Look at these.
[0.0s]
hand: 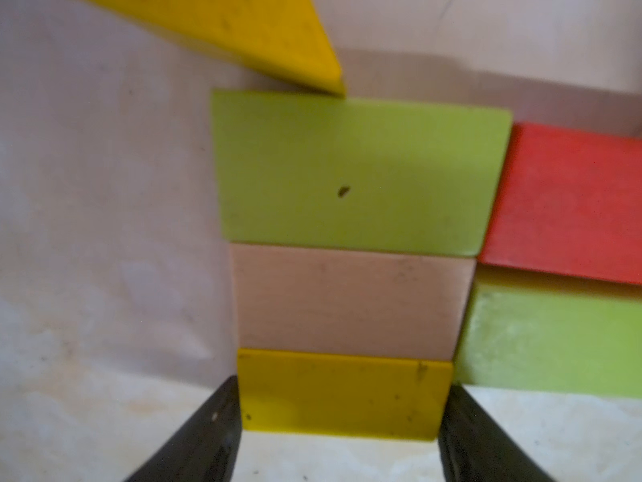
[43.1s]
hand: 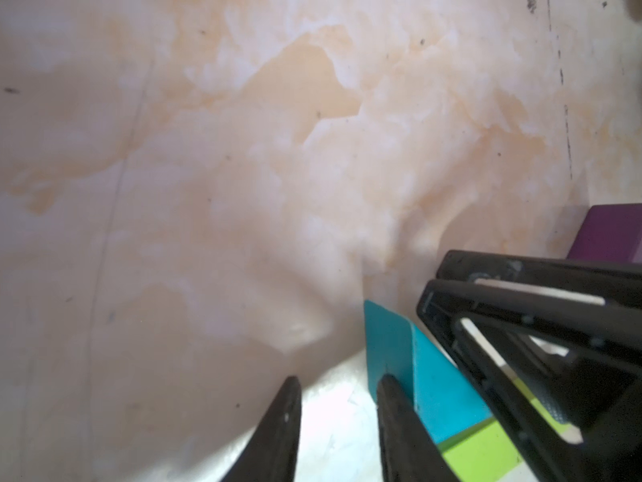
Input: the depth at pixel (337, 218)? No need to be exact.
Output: around 0.10 meters
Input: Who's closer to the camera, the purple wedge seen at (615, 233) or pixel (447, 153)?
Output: pixel (447, 153)
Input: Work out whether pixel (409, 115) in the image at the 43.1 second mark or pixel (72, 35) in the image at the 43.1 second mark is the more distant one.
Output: pixel (409, 115) in the image at the 43.1 second mark
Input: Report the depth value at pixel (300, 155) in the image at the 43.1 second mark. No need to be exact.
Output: around 0.10 meters
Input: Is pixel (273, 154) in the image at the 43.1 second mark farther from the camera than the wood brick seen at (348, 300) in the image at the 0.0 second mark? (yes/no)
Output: yes
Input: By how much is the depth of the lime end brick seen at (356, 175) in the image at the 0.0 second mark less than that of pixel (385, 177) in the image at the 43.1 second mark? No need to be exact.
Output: 0.05 meters
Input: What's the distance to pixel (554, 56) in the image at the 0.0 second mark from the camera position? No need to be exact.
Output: around 0.06 meters
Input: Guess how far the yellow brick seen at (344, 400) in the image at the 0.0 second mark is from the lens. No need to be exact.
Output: around 0.08 meters
